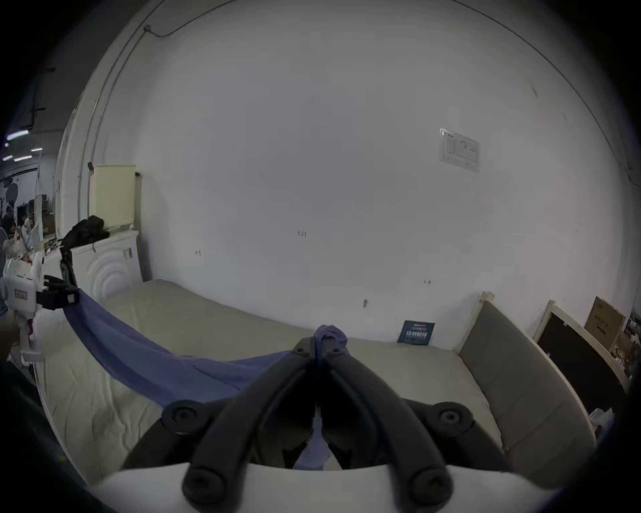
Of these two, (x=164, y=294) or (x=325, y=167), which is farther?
(x=164, y=294)

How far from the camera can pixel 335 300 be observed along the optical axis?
34.87 inches

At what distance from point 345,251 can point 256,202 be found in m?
0.47

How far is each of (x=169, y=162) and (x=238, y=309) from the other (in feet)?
3.45

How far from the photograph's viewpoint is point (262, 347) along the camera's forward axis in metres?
0.72

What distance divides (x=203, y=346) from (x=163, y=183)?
3.500 ft

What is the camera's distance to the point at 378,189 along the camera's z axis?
73.7 centimetres

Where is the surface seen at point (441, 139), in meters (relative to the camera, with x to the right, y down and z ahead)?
(0.535, -0.521, 0.625)

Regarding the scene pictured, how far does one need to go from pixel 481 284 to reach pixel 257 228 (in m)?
1.16

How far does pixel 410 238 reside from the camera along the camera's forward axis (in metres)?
0.76

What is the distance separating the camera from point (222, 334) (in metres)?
0.74

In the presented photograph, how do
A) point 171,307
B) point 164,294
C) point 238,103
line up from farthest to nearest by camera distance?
point 164,294 → point 171,307 → point 238,103

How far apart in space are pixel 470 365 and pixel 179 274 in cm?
173.5

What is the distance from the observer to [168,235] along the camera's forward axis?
1.00 metres

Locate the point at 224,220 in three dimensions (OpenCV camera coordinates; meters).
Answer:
(-0.494, -0.186, 0.890)

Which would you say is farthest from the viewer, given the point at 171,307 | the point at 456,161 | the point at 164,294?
the point at 164,294

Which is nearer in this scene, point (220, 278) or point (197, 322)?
point (197, 322)

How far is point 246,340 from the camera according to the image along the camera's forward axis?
744 mm

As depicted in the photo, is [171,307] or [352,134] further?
[171,307]

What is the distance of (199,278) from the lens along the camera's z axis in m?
1.01

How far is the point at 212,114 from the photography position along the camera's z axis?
2.454 feet

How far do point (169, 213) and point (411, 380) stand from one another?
1590 millimetres

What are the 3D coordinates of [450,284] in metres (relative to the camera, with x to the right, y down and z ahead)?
(0.625, 0.130, 0.769)
